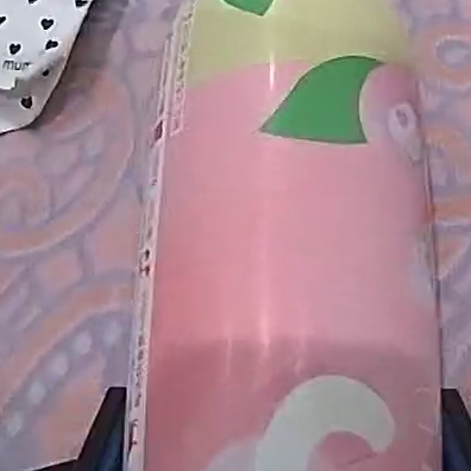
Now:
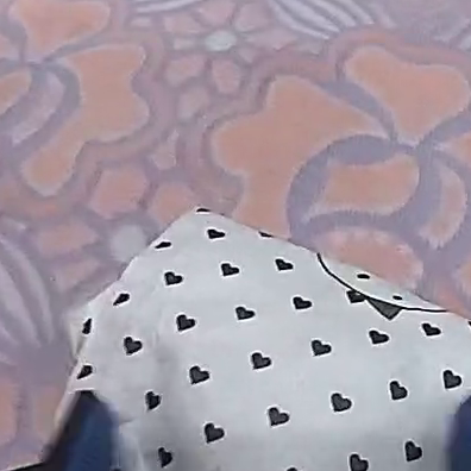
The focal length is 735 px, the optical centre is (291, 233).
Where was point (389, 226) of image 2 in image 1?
out of view
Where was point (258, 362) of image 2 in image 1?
out of view
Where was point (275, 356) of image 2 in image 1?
out of view
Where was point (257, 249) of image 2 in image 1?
out of view
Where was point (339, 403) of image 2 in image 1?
out of view
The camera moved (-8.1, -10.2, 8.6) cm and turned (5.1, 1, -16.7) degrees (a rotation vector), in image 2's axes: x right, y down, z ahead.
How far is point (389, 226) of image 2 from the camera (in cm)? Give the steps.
In image 1: out of view, so can't triangulate
Depth ≈ 15.5 cm
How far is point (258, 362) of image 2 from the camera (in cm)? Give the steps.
In image 1: out of view, so can't triangulate
Depth ≈ 12.1 cm
